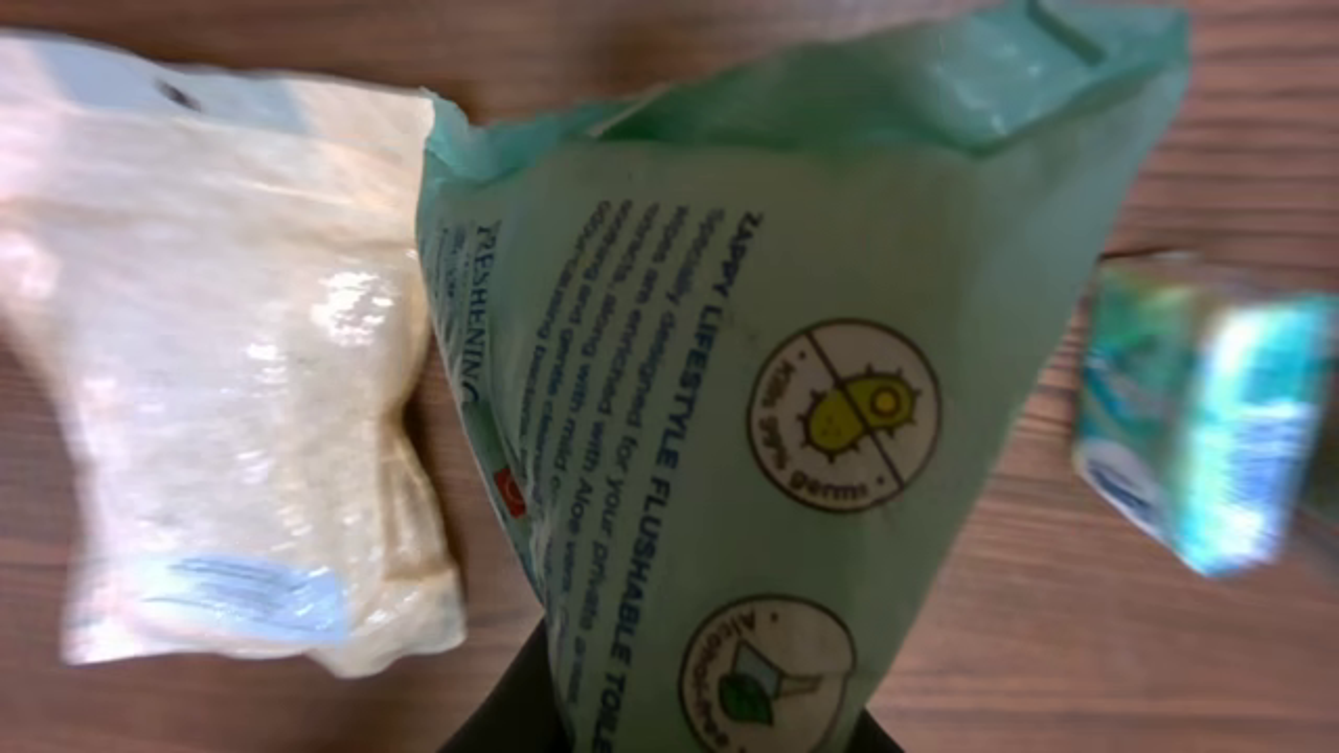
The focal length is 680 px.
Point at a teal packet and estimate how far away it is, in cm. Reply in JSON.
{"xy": [1201, 394], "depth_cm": 16.6}
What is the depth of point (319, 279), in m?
0.20
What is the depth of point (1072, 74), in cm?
7.7
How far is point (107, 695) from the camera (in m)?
0.33
